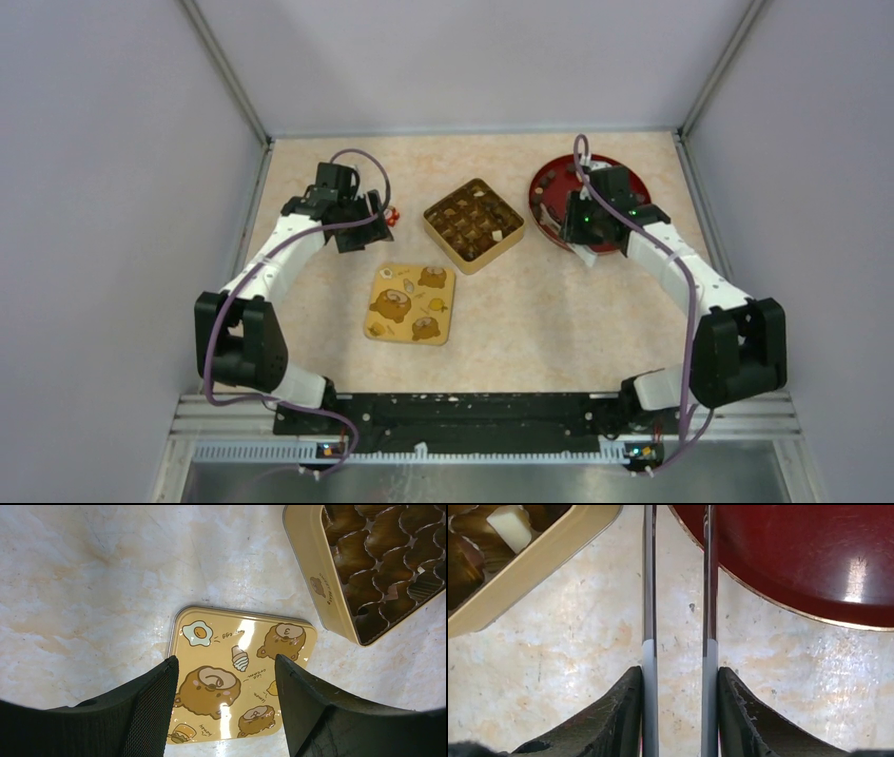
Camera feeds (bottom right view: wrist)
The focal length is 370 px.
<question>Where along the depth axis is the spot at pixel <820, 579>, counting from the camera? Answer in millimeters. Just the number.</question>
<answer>231</answer>
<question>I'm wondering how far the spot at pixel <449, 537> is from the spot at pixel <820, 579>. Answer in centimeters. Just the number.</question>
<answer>24.0</answer>
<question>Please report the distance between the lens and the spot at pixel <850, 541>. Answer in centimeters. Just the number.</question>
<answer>22.2</answer>
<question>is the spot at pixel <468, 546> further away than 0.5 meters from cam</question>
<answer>Nope.</answer>
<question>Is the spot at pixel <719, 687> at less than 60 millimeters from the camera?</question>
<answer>Nope.</answer>
